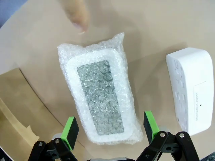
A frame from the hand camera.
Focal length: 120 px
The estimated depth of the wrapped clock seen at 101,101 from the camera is 156 mm.
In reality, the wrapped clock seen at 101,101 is 74 mm wide.
